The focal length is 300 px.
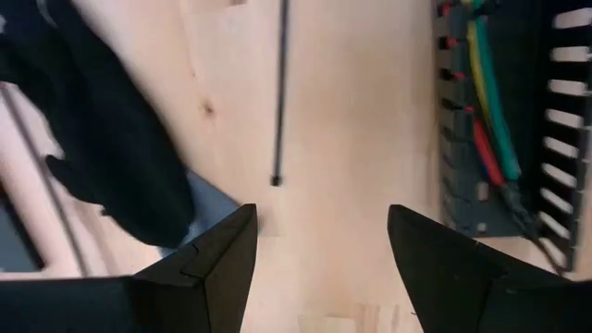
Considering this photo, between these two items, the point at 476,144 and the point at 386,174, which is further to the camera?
the point at 386,174

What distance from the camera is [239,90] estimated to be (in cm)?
19.7

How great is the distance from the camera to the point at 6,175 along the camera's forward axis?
26.8cm

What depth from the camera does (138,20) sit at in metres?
0.196

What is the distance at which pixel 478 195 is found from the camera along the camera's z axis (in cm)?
17.6

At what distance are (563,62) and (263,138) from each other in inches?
6.65

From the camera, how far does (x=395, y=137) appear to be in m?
0.185

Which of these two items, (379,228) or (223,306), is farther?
(379,228)

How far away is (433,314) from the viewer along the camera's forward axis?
0.255 feet

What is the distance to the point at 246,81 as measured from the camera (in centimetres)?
19.4

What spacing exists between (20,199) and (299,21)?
298 millimetres

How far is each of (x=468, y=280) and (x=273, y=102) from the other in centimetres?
15.6

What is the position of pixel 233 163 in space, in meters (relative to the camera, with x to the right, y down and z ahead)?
(-0.046, -0.005, 0.215)

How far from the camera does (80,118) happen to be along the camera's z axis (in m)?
0.205

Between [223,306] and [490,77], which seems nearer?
[223,306]

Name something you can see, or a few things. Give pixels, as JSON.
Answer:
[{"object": "thin black zip tie", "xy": [280, 92]}]

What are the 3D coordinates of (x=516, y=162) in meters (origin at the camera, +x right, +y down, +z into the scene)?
(0.123, -0.004, 0.168)

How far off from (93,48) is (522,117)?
26.3 cm
